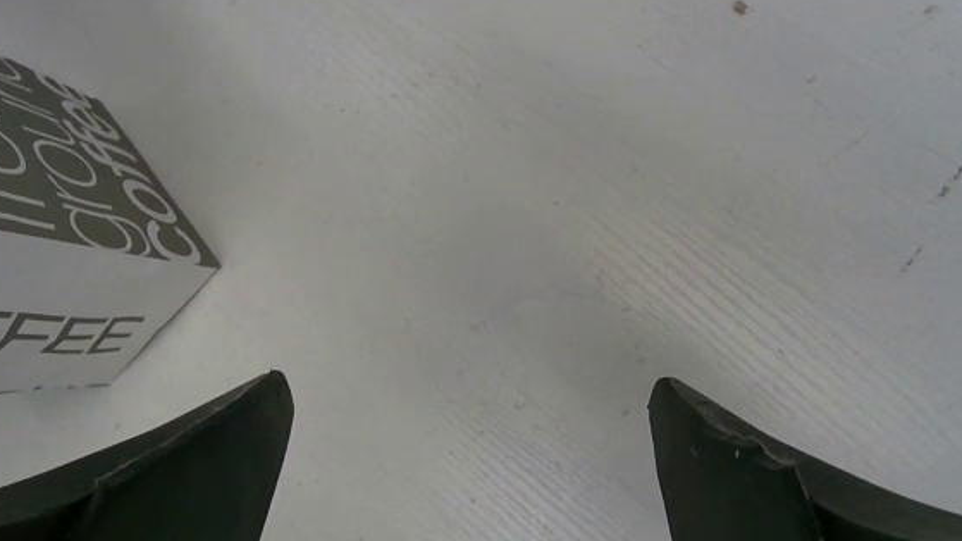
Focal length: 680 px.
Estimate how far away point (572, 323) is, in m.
0.300
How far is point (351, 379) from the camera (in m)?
0.325
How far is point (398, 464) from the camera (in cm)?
31.7
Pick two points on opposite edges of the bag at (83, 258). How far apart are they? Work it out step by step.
Real span ≈ 15.2 cm
Edge pixels: (83, 93), (83, 386)
Span in pixels = 386 - 93 = 293 px
